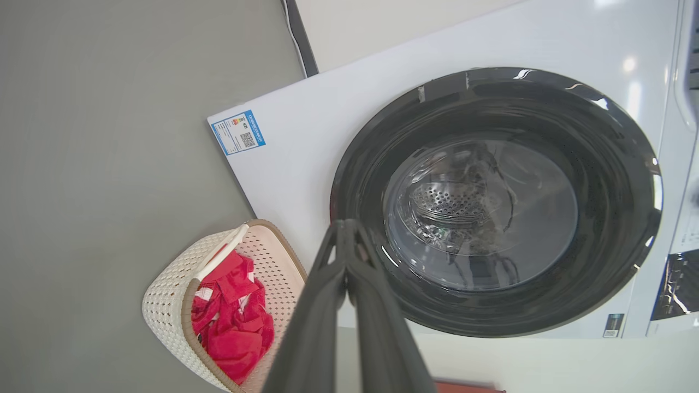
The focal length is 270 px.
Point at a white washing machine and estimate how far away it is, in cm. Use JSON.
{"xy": [496, 140], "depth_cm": 42.2}
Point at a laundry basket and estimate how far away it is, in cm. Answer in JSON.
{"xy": [263, 246], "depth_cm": 58.5}
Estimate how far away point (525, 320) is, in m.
0.476
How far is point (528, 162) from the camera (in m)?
0.422
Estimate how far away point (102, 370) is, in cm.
38.7
